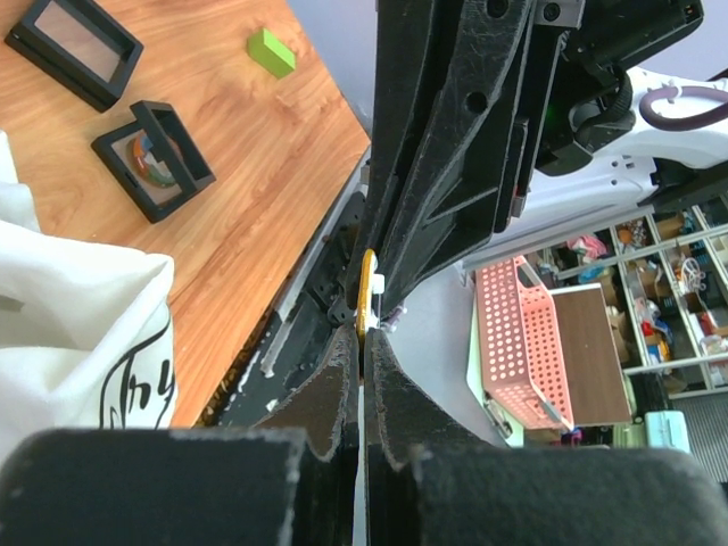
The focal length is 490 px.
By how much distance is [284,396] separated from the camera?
0.43 m

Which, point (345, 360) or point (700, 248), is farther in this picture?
point (700, 248)

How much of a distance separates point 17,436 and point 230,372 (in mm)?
257

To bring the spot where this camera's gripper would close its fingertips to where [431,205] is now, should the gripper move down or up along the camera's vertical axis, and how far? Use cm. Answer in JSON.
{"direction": "up", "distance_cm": 4.3}

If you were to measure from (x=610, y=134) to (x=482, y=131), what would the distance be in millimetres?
178

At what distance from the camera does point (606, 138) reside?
321 millimetres

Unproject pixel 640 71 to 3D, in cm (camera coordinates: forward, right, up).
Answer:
(35.0, 19.9, 14.5)

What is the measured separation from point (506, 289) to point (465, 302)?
7.6cm

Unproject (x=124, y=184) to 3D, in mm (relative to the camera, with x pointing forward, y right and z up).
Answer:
(352, -172, 63)

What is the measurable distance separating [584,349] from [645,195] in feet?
10.96

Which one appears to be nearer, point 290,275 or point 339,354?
point 339,354

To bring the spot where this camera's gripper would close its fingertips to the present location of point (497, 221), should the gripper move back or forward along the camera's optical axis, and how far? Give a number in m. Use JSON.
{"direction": "forward", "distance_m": 0.069}

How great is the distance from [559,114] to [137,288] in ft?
0.82

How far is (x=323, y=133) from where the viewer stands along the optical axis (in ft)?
2.06

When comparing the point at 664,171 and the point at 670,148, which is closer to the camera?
the point at 670,148

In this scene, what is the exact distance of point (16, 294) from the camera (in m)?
0.17

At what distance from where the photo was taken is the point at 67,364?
0.497 ft

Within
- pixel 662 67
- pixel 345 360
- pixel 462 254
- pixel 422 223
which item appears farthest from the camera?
pixel 662 67

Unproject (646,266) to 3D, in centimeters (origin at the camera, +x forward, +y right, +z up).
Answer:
(481.0, 279.2, 6.1)

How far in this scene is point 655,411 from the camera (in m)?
3.97

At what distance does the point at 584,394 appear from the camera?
330.1 cm

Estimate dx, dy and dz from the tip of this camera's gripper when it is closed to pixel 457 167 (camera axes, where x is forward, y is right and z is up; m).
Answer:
(0.043, 0.037, 0.060)

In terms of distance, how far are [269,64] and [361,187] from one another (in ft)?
0.64

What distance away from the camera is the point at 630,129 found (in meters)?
0.33

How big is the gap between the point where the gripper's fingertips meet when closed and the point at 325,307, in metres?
0.36

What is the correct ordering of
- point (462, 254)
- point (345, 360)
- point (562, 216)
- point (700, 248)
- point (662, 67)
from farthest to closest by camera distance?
1. point (700, 248)
2. point (562, 216)
3. point (662, 67)
4. point (462, 254)
5. point (345, 360)

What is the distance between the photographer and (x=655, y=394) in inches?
160.06
